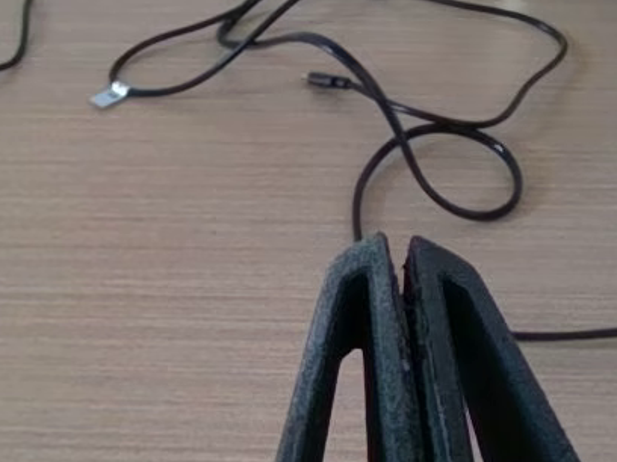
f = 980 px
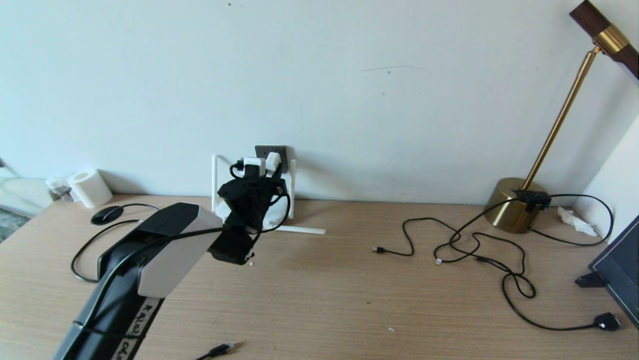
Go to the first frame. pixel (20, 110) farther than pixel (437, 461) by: 37.4 centimetres
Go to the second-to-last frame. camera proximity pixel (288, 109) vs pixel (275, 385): pixel (275, 385)
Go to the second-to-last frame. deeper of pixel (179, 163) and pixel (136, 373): pixel (179, 163)
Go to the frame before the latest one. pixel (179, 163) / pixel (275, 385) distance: 13.2 centimetres
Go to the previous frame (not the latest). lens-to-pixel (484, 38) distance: 50.8 centimetres
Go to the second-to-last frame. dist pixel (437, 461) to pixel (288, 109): 38.1 centimetres
